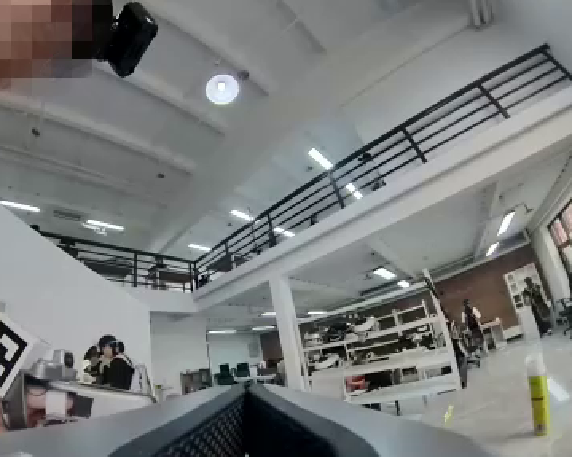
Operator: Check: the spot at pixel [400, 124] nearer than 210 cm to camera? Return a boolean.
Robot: false
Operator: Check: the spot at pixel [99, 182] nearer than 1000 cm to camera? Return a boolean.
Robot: true
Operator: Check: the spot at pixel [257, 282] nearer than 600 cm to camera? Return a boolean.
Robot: true
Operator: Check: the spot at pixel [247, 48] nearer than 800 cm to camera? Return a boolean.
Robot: true
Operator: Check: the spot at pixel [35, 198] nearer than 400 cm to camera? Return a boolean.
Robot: false
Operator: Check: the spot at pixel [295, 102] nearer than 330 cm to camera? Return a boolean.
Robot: false
